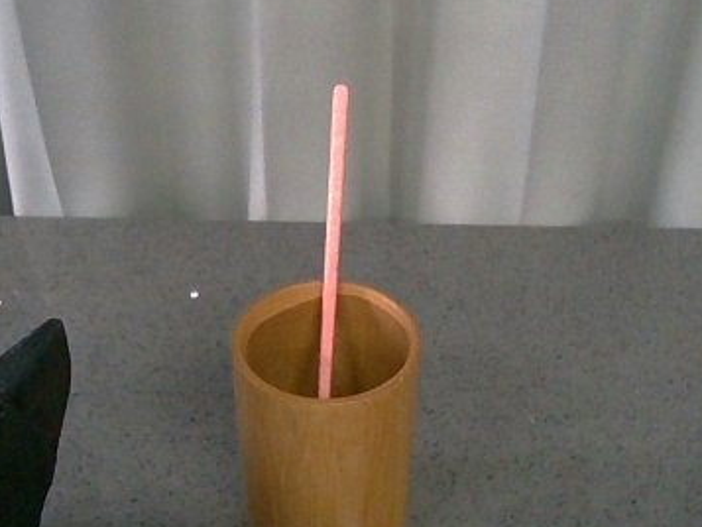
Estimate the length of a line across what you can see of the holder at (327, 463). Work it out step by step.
Actual size ≈ 7.4 cm
Edge pixels: (240, 440), (411, 440)
Size in the image = 411 − 240 = 171 px
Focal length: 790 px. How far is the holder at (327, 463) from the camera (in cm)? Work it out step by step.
Distance from the camera = focal length × actual size / size in the image = 790 × 7.4 / 171 = 34.2 cm
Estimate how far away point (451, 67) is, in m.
0.590
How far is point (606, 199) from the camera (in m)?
0.657
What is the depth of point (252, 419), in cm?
32.3
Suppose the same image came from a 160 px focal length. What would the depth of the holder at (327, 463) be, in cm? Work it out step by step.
Distance from the camera = focal length × actual size / size in the image = 160 × 7.4 / 171 = 6.9 cm
